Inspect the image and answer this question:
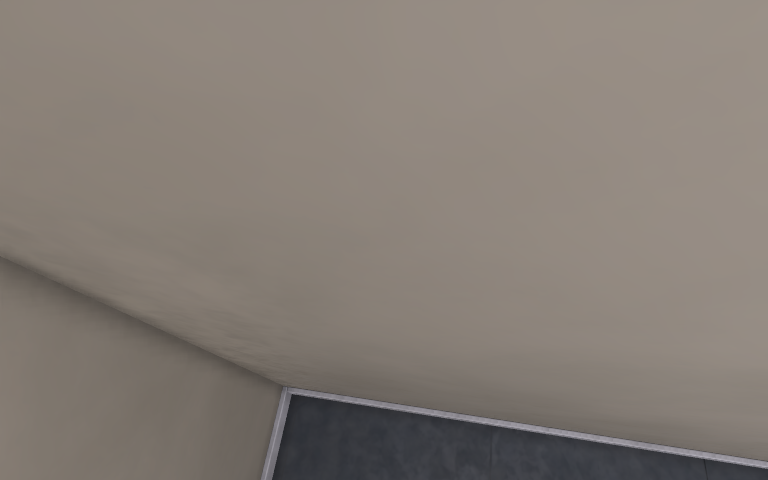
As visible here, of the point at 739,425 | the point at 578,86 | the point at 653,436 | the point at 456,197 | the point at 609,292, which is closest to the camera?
the point at 578,86

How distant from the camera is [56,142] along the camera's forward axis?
0.590 ft

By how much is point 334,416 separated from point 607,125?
1295 mm

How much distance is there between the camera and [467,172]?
0.510ft

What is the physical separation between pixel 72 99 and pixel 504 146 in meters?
0.159

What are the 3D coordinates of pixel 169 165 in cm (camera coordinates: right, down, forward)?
(-9.6, -3.4, 18.3)

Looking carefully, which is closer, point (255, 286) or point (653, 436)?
point (255, 286)

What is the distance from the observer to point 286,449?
122.5 centimetres

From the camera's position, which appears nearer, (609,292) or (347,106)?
(347,106)

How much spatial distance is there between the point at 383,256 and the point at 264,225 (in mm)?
70

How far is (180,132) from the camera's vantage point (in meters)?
0.160

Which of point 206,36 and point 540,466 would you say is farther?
point 540,466

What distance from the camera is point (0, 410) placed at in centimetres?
38.4

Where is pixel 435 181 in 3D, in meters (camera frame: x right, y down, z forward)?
(0.021, -0.024, 0.164)

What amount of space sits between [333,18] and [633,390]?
21.86 inches

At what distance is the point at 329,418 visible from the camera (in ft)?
4.128

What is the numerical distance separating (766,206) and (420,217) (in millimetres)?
129

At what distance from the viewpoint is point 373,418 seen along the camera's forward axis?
4.112 ft

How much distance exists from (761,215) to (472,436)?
1230 mm

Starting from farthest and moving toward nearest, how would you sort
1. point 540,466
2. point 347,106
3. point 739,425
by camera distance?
point 540,466 → point 739,425 → point 347,106

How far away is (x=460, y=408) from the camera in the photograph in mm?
1053

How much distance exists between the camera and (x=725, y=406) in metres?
0.499

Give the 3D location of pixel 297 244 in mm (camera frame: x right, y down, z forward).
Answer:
(-52, 3, 243)
